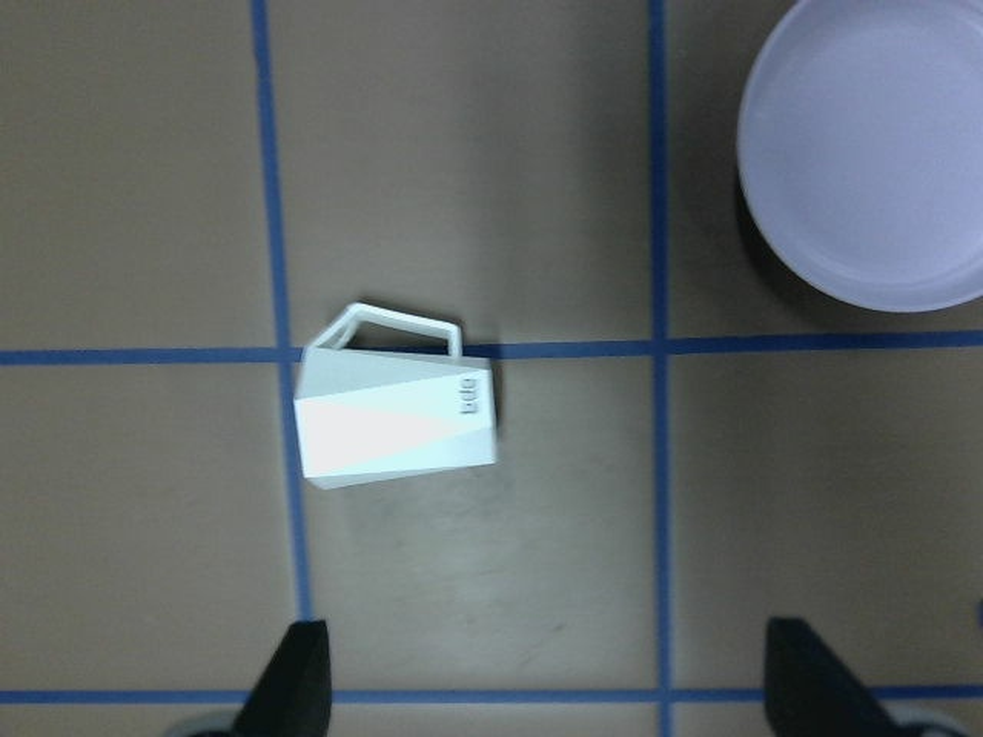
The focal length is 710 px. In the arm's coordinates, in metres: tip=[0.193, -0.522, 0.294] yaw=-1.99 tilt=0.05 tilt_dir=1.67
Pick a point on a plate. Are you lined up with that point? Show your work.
Plate: pixel (862, 118)
Where the gripper would land: (536, 399)
Offset right in the image ≈ 0.194 m
Offset up in the image ≈ 0.167 m
Image right, in the arm's axes = (cos(yaw), sin(yaw)) = (cos(-1.99), sin(-1.99)) = (-0.407, -0.913)
Image up, in the arm's axes = (-sin(yaw), cos(yaw)) = (0.913, -0.407)
Move = offset right * image right + offset up * image up = 0.194 * (-0.407, -0.913) + 0.167 * (0.913, -0.407) = (0.074, -0.245) m
New position = tip + move = (0.193, -0.522) + (0.074, -0.245) = (0.267, -0.767) m
Distance to move = sqrt(0.074^2 + (-0.245)^2) = 0.256 m
Lined up (within 0.02 m)? 0.256 >= 0.02, so no
